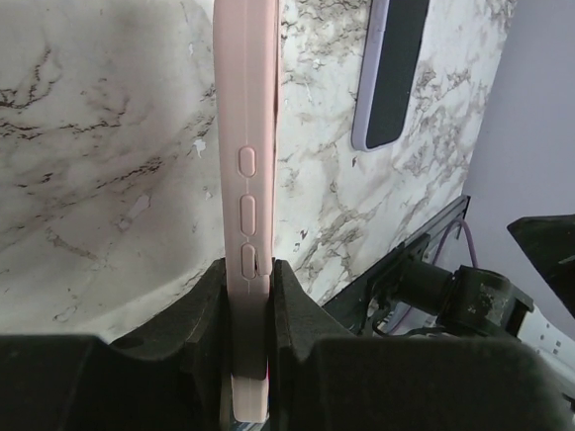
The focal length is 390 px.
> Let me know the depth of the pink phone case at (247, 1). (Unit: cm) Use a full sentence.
The distance between the lens and the pink phone case is 7.2 cm.
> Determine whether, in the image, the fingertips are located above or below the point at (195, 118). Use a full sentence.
The fingertips appear below the point at (195, 118) in the image.
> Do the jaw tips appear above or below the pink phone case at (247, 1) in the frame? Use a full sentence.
In the frame, the jaw tips are below the pink phone case at (247, 1).
